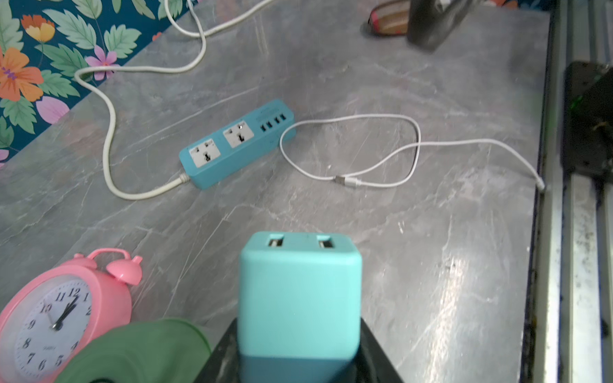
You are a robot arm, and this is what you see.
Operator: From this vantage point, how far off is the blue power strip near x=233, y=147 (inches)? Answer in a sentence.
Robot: From the viewpoint of this photo, the blue power strip near x=233, y=147 is 12.0 inches away.
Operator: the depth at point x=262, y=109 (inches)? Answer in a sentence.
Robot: In camera coordinates, point x=262, y=109 has a depth of 13.2 inches.
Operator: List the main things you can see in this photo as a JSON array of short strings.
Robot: ["pink alarm clock", "teal cube with two ports", "blue power strip", "white cables", "floral material", "smooth green object", "black gripper fingers", "metal rails"]
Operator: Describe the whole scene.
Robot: A gripper with black fingers holds a teal cube with two ports above a shiny grey surface. A blue power strip and white cables lie on the surface, with colourful floral material in the top left corner. A pink alarm clock and a smooth green object are at the bottom left, and metal rails run along the right side.
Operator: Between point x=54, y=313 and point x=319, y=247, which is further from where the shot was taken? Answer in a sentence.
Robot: Seen from the camera, of point x=319, y=247 and point x=54, y=313 the further one is point x=54, y=313.
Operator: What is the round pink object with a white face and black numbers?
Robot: It is a pink alarm clock.
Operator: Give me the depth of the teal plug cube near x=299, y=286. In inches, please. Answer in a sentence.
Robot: The distance between the lens and the teal plug cube near x=299, y=286 is 2.8 inches.
